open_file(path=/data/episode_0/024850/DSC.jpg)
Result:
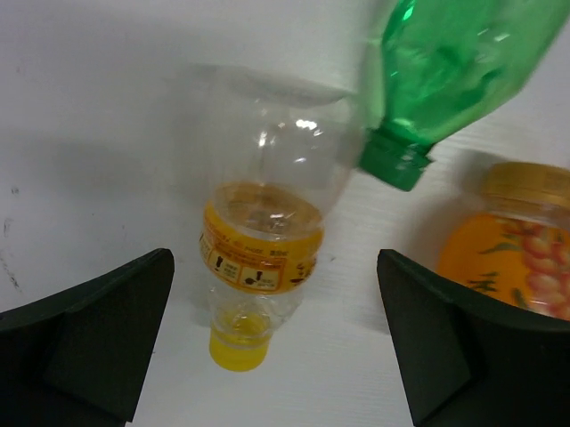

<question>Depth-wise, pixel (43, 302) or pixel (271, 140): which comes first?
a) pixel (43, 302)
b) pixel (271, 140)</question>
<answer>a</answer>
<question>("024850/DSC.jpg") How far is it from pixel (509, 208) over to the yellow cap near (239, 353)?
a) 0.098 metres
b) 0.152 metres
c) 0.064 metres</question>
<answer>b</answer>
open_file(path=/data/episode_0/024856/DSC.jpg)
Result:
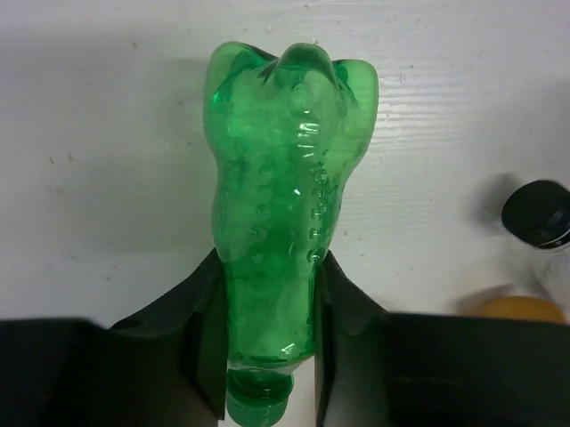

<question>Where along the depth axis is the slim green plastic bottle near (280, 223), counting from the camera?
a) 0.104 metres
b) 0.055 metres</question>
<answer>a</answer>
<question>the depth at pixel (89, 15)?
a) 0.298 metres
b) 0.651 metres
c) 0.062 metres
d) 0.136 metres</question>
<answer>d</answer>
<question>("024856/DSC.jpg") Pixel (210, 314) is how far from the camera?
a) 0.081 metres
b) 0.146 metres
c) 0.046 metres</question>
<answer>a</answer>
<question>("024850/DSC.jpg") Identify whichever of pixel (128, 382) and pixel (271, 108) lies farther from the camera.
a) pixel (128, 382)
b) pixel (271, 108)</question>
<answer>b</answer>
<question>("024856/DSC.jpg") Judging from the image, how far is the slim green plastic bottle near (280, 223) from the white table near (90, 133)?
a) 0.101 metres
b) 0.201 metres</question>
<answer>a</answer>
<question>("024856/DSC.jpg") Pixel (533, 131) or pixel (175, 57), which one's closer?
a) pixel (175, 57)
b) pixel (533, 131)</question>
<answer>a</answer>
